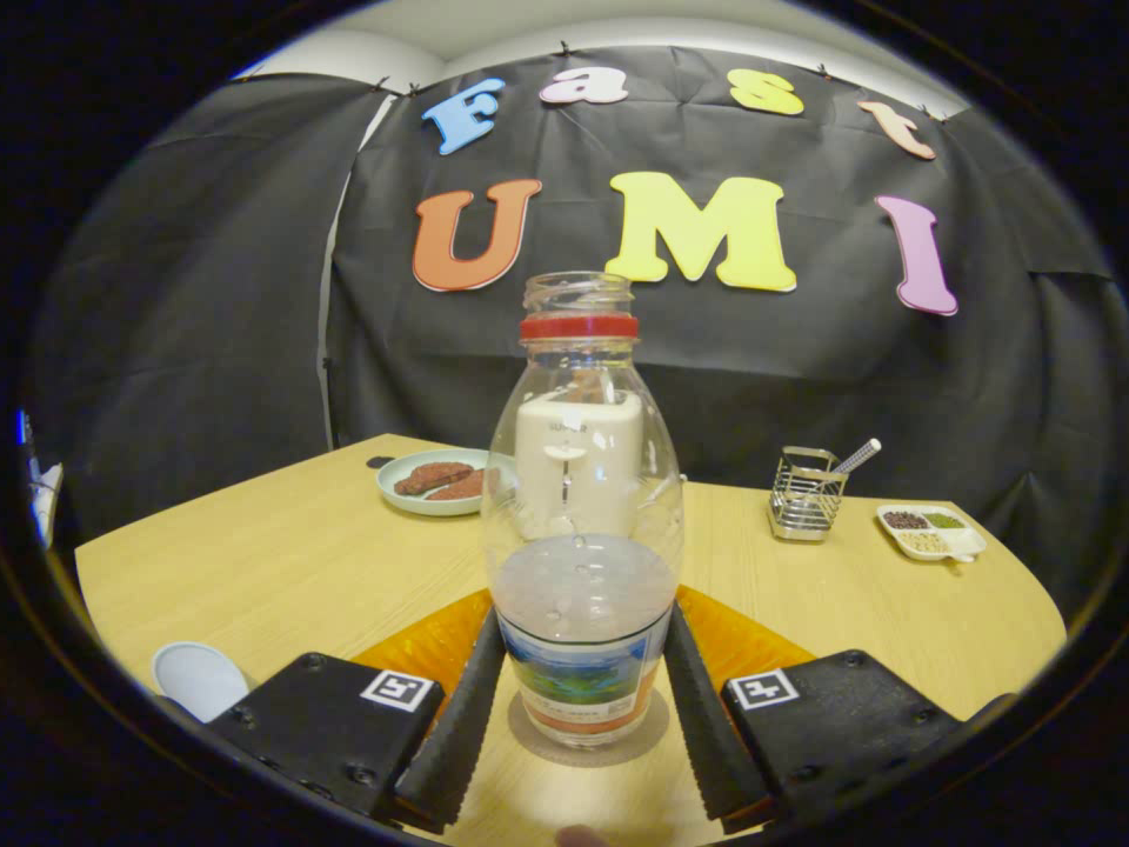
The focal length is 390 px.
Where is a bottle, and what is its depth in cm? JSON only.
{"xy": [585, 478], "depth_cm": 9.6}
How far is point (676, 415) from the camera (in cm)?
63.0
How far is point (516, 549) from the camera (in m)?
0.101
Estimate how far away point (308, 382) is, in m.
0.858
